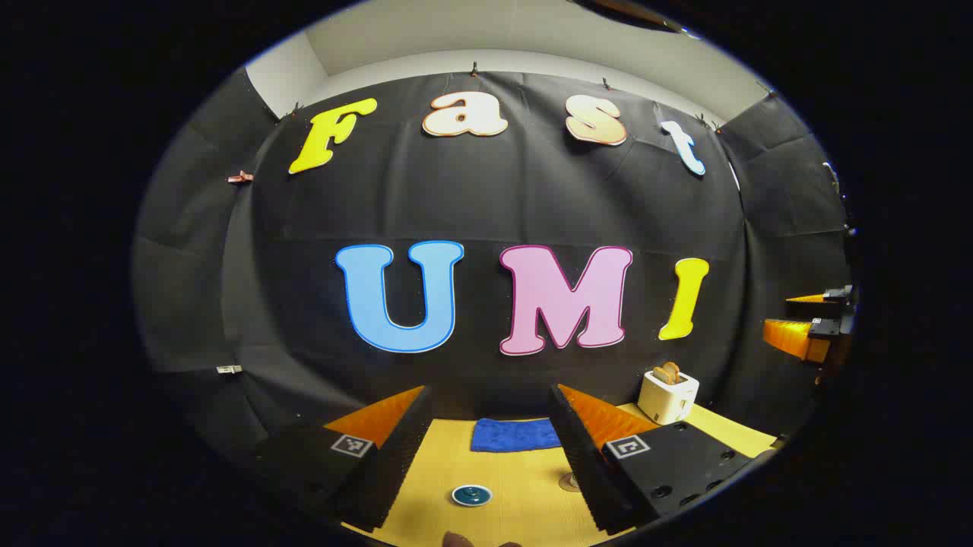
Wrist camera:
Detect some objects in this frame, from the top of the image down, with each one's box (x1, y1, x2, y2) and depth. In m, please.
black curtain: [248, 73, 743, 419], 0.566 m
yellow letter: [423, 92, 508, 137], 0.561 m
yellow letter: [566, 95, 627, 146], 0.540 m
yellow letter: [289, 98, 377, 174], 0.538 m
blue letter U: [336, 241, 464, 353], 0.541 m
pink letter M: [499, 245, 632, 356], 0.574 m
yellow letter: [658, 258, 709, 340], 0.540 m
blue towel: [471, 419, 561, 452], 0.566 m

